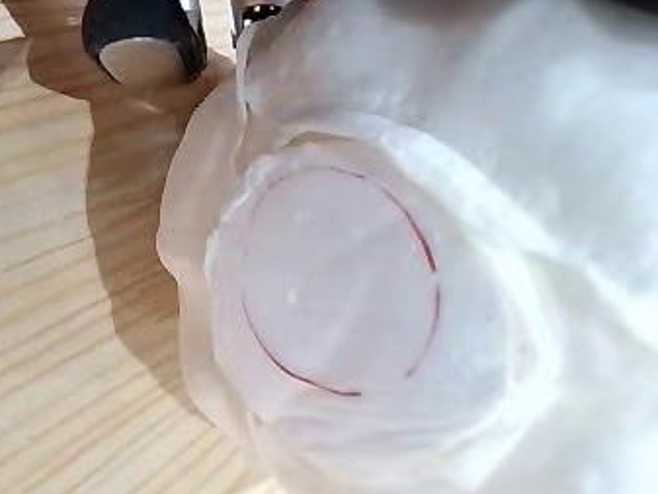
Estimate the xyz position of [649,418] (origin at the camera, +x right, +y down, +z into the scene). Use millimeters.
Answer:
(37, 19, 70)

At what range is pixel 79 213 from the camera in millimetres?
131

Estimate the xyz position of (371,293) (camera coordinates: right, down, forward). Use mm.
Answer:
(5, 6, 72)

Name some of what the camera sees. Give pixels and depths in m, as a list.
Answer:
- cabbage [510,295]: 0.066 m

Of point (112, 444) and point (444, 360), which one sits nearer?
point (444, 360)

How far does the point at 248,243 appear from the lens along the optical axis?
0.078 meters

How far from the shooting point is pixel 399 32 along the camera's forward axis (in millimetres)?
69

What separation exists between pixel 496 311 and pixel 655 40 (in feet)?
0.110

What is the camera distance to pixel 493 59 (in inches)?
2.52

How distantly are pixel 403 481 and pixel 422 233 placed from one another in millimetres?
32

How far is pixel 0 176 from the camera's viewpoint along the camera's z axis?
12.0cm

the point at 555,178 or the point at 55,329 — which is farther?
the point at 55,329

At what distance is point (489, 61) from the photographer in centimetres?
6.4

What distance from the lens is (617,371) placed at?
6.8 cm

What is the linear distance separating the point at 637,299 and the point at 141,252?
0.359ft

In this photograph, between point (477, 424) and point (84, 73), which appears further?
point (84, 73)

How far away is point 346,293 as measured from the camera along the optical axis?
0.242ft
